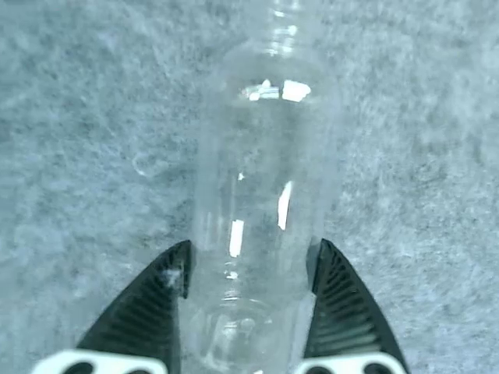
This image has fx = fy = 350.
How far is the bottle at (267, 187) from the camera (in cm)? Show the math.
Real size: about 5.0 cm
Endpoints: (197, 180), (333, 194)
Size in the image = sqrt((333 - 197)^2 + (194 - 180)^2) = 137 px
Distance from the camera = focal length * real size / size in the image = 350 * 5.0 / 137 = 12.8 cm
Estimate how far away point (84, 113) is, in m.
0.11
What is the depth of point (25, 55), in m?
0.11
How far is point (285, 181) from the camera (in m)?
0.12
